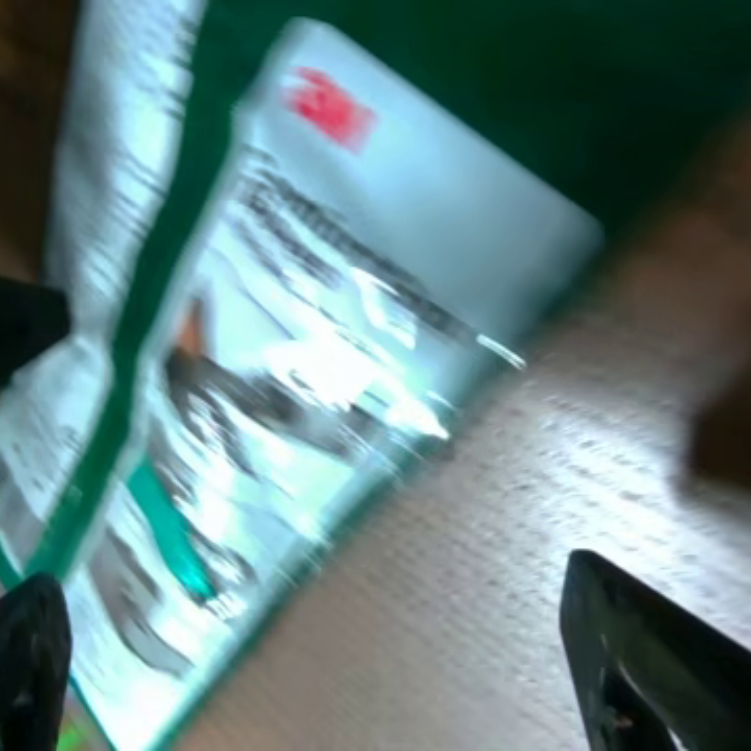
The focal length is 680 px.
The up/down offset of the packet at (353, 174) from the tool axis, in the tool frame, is 51 mm up.
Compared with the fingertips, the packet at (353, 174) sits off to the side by 11 mm right.
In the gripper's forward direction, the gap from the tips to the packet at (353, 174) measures 67 mm.
